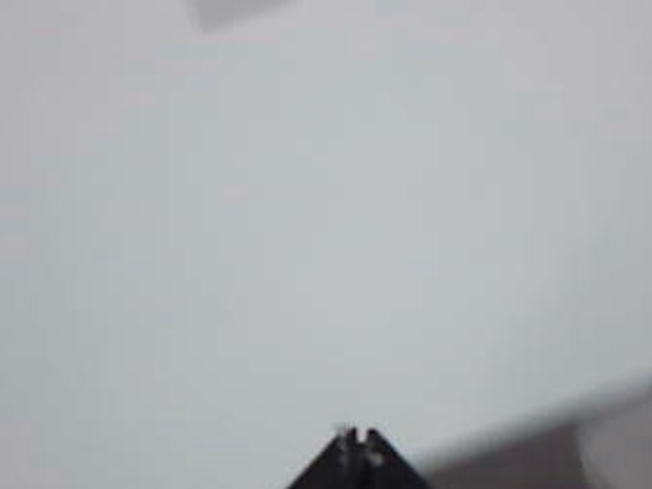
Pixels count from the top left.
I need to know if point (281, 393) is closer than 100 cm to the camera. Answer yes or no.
yes
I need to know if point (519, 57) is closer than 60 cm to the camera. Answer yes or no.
no
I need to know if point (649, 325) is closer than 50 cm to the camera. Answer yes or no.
no
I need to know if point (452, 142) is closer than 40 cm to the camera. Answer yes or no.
no
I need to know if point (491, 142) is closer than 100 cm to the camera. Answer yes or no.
yes
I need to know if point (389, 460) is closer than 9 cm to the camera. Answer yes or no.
no
